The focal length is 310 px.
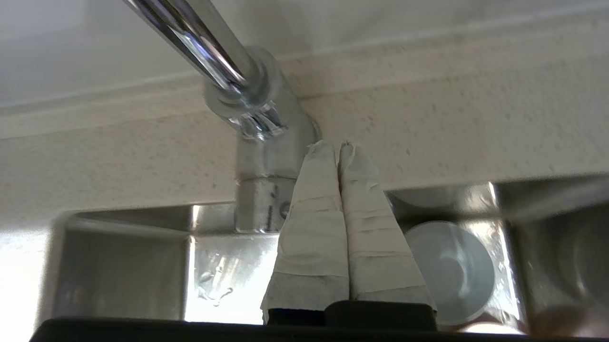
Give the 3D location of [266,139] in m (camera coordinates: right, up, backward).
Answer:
(-0.026, 0.020, -0.192)

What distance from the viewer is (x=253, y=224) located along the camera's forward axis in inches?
7.68

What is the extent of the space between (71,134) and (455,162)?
38.2cm

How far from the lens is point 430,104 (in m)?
0.25

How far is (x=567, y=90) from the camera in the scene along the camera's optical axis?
0.768ft

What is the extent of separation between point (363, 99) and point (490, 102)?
3.96 inches

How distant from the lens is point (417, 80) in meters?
0.26

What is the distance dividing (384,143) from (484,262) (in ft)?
0.81

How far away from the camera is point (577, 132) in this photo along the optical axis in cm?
22.7

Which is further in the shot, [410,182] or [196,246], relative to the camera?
[196,246]

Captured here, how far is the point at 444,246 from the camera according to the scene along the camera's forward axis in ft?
1.32

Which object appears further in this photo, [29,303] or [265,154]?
[29,303]

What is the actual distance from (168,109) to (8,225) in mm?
208

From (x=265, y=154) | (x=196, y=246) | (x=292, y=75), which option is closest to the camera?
(x=265, y=154)

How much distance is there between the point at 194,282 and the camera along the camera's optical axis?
1.603 feet

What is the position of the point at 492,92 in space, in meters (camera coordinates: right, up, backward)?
(0.149, 0.064, -0.246)

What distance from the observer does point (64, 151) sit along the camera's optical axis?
322mm

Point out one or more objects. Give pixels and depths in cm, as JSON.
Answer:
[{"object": "blue-grey bowl", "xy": [449, 265], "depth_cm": 40.6}]
